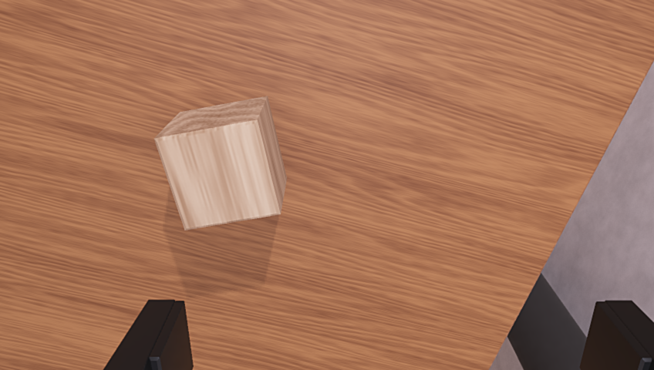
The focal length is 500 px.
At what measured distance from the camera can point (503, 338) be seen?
0.298 meters

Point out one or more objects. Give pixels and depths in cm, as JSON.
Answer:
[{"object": "block", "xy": [224, 163], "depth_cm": 20.7}]

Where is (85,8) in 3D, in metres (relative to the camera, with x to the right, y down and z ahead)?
(-0.107, -0.078, 0.224)

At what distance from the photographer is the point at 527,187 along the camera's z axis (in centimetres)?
25.9

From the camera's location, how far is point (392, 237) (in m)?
0.271

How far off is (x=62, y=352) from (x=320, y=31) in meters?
0.241

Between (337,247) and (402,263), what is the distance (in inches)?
1.47

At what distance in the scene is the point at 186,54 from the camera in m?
0.232

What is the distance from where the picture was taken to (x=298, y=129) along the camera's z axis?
0.246m

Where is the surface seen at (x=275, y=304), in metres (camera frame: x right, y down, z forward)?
(-0.029, 0.068, 0.288)

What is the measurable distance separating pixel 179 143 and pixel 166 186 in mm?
61

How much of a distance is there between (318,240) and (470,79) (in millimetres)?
112

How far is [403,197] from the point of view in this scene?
261 millimetres

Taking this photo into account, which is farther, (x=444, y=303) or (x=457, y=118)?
(x=444, y=303)

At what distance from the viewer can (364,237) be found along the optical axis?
270 mm

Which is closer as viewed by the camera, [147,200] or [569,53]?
[569,53]

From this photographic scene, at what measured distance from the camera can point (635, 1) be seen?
0.223 metres
